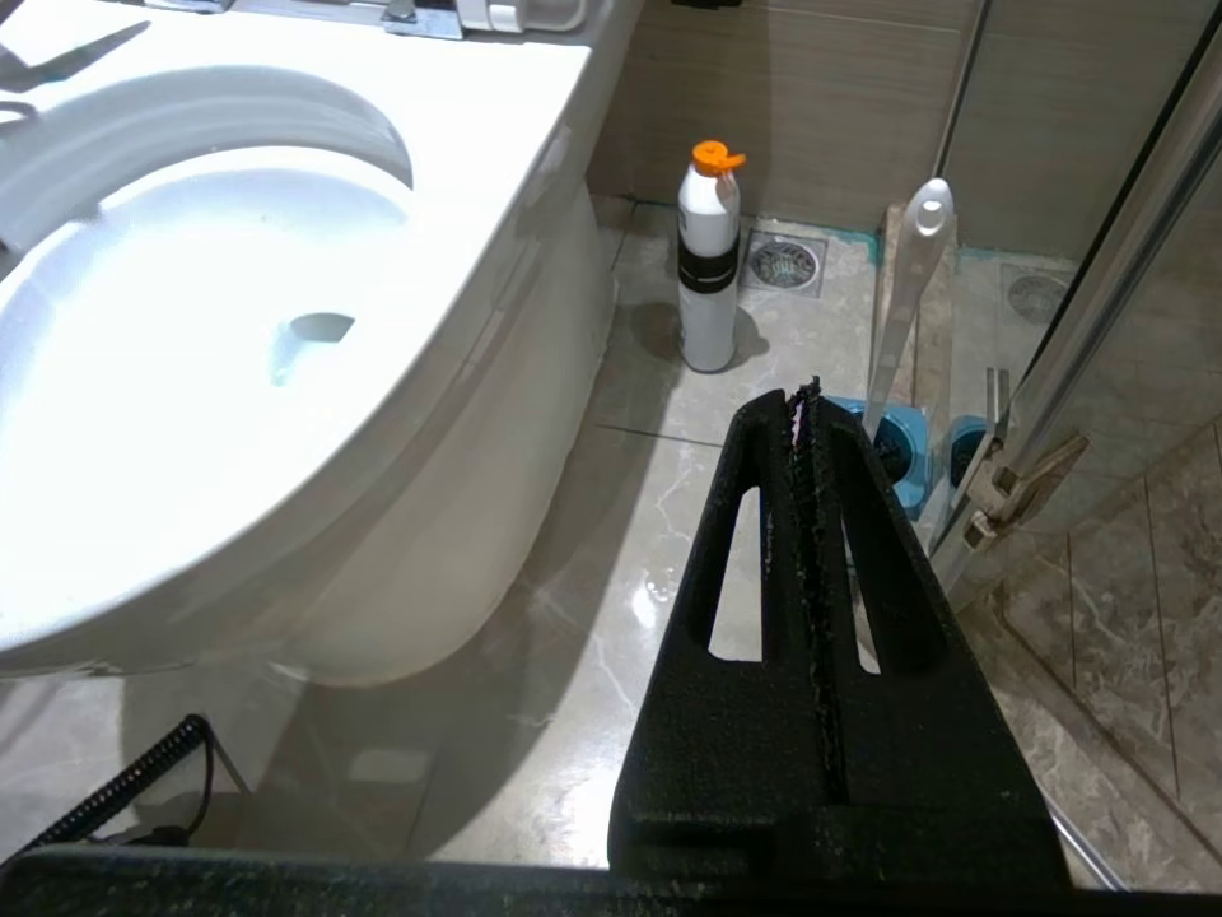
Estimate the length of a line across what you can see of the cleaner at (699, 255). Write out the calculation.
Actual size ≈ 6.1 cm
Opposite edges: (677, 254), (739, 257)
Apparent size = √((739 − 677)² + (257 − 254)²) = 62 px
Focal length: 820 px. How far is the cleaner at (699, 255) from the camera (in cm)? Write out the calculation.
Depth = focal length × actual size ÷ apparent size = 820 × 6.1 ÷ 62 = 80.7 cm
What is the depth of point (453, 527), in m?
0.669
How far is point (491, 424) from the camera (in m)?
0.693
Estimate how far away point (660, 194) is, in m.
1.074
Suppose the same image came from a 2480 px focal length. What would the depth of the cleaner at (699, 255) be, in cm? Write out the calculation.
Depth = focal length × actual size ÷ apparent size = 2480 × 6.1 ÷ 62 = 244.0 cm
